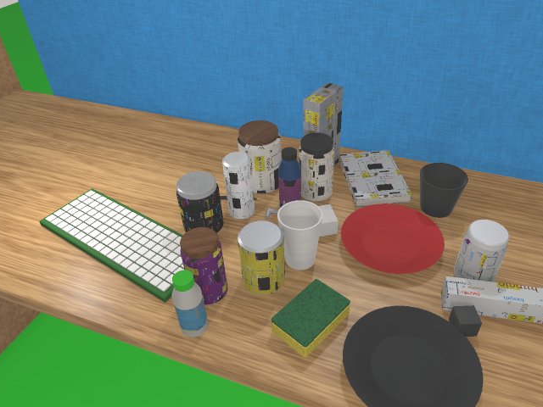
### The can at <238, 185> or the box at <508, 300>, farther from camera?
can

### which of point <271, 224> and the bottle at <289, 176> does the camera see from farther away
bottle at <289, 176>

### Looking at this photo, what's the depth of point <335, 180> in cm? Just the number.
101.8

### Depth estimate for the book at <374, 178>, please. I need it in cm. Just the number.
98.5

### Point <290, 24>: more than 240 centimeters from the lens or not?
No.

### Work out how far point <243, 209> is from the camera's viewpoint. I need it in cm. Just the number.
90.7

### So how far away from us is point <287, 264> in this picture in cm? Just the number.
82.8

### Which is nearest the camera out of point <438, 249> and point <217, 162>?
point <438, 249>

